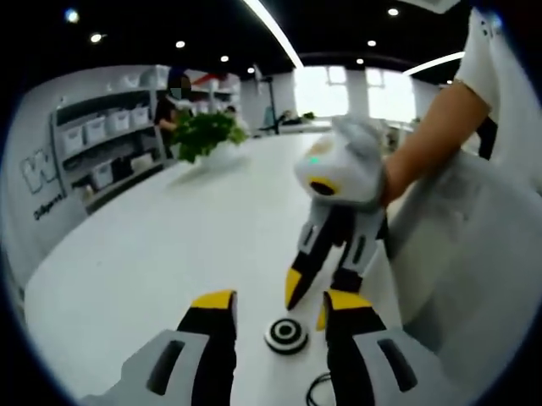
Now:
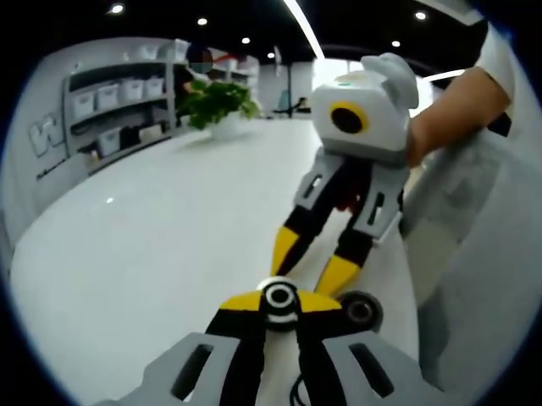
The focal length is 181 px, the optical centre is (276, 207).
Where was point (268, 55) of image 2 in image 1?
[248, 70]
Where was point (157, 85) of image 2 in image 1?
[142, 114]
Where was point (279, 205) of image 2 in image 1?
[277, 243]
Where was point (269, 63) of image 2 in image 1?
[250, 78]
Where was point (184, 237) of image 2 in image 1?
[198, 283]
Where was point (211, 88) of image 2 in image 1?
[197, 120]
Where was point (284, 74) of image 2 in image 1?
[266, 91]
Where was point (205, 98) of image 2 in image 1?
[192, 132]
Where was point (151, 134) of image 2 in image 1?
[142, 163]
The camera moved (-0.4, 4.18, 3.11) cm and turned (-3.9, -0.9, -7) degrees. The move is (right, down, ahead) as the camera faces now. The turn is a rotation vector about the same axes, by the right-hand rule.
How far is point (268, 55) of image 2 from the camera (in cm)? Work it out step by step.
Same point in image 1: (248, 70)
Lens distortion: too large to triangulate
Depth by eye ≈ 351.3 cm
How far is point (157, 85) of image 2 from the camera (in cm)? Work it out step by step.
Same point in image 1: (142, 114)
Lens distortion: too large to triangulate
Depth by eye ≈ 143.2 cm
